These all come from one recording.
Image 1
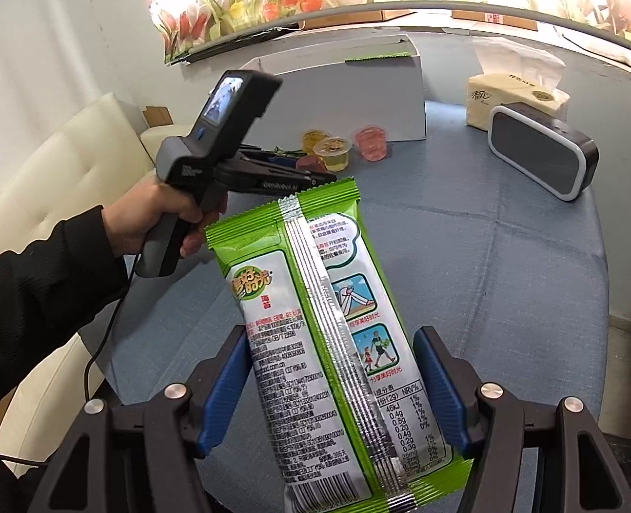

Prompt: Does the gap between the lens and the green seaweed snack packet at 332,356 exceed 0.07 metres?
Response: yes

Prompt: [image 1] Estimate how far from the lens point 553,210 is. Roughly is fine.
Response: roughly 0.24 metres

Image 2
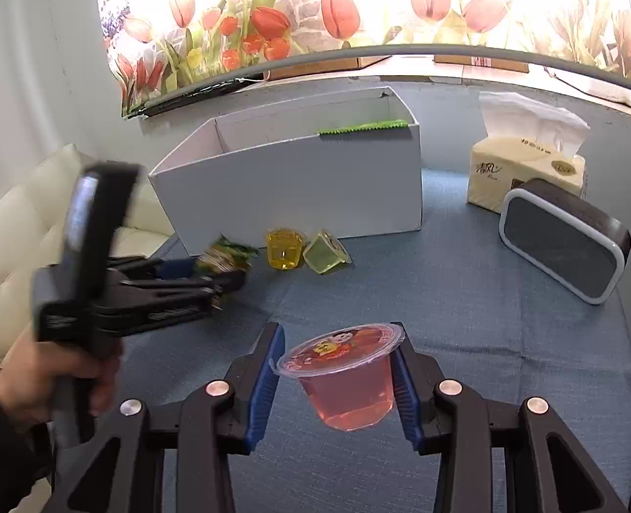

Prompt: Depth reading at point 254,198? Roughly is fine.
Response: roughly 0.30 metres

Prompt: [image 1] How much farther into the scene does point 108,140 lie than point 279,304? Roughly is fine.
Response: roughly 0.89 metres

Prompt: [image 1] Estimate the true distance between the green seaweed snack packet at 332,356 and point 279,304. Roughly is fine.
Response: roughly 0.03 metres

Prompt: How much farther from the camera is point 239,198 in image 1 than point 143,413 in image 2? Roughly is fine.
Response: 0.30 metres

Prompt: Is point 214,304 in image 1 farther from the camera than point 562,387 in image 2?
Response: yes

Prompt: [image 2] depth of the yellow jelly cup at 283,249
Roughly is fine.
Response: roughly 0.30 metres

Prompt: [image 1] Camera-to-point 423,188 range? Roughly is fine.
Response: roughly 0.30 metres

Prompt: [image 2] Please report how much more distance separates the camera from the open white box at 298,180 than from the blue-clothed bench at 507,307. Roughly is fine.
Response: roughly 0.07 metres

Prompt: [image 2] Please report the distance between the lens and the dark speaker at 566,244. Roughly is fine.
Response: roughly 0.19 metres

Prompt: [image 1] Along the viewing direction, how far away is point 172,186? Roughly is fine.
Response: roughly 0.23 metres

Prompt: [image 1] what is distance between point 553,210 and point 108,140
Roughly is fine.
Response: roughly 1.47 metres

